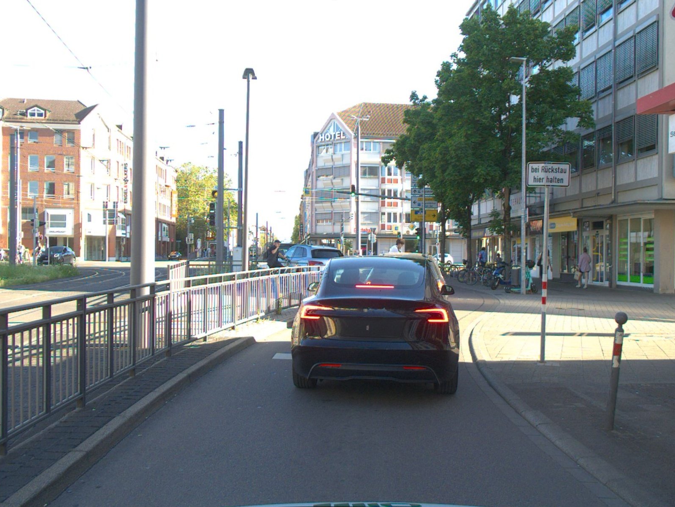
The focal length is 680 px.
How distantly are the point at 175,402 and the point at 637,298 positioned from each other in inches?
793

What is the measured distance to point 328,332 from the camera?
6.98 meters

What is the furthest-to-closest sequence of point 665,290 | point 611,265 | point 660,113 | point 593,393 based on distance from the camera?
1. point 611,265
2. point 665,290
3. point 660,113
4. point 593,393

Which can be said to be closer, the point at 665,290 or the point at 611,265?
the point at 665,290

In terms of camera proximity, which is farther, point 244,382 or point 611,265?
point 611,265

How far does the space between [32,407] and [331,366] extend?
9.50ft

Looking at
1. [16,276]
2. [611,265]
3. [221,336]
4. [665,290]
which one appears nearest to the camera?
[221,336]

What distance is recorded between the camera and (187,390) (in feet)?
24.0

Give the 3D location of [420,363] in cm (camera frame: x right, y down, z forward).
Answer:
(82, 105, 681)

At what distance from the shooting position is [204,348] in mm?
9576

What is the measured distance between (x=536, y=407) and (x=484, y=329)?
22.0 feet

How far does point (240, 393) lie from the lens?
23.9ft

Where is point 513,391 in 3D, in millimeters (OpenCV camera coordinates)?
(1938, 1441, 7522)

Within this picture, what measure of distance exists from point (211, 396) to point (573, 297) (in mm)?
18998

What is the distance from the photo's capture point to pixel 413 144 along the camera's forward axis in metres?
37.0

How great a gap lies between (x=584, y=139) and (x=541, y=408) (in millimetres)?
28630

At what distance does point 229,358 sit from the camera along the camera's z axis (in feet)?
30.8

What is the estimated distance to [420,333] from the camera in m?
6.82

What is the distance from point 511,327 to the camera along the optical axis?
13.8 m

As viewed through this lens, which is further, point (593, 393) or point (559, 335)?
point (559, 335)

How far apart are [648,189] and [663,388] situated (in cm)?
2149

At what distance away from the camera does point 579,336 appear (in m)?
12.4

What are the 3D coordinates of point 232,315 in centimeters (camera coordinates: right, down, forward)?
(-175, 99, 1139)
